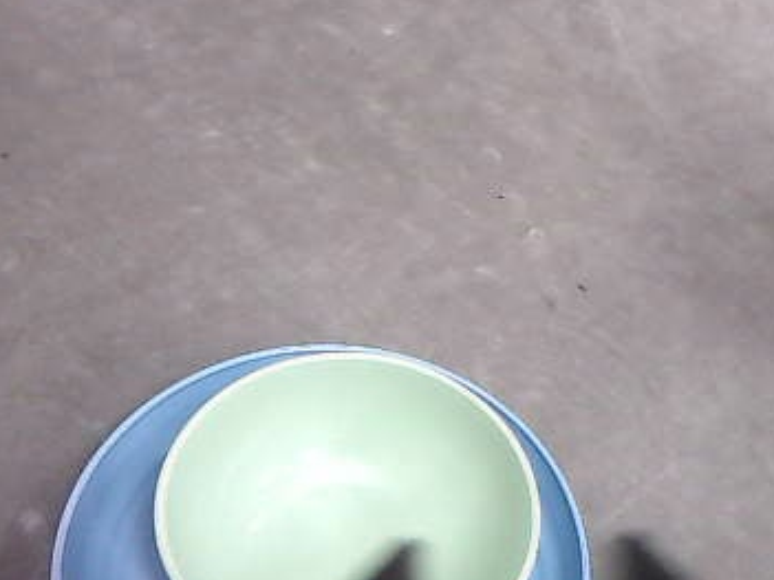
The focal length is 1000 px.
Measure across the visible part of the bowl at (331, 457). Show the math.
True size ≈ 13.7 cm
Edges: (155, 504), (538, 515)
Size in the image = √((538 - 155)² + (515 - 504)²) = 383 px
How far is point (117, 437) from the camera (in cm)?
37.4
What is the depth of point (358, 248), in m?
0.534
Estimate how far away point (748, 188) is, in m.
0.647
